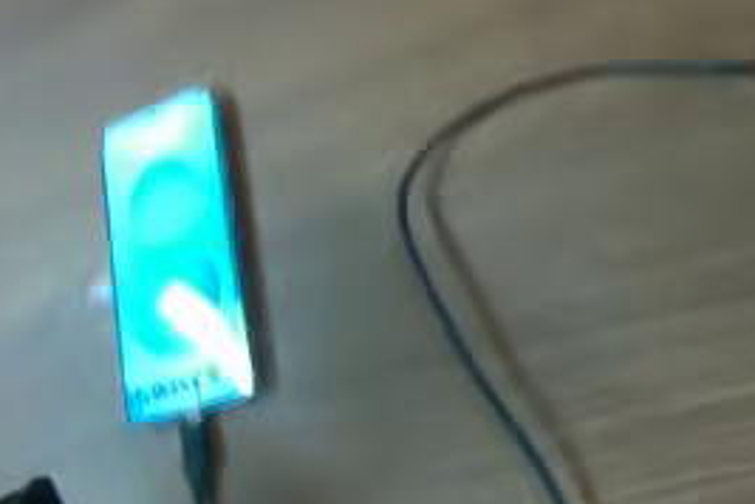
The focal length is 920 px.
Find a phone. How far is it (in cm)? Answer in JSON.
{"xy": [173, 205], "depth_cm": 41.9}
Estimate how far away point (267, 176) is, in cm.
41.4
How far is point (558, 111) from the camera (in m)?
0.37
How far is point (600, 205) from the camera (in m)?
0.36
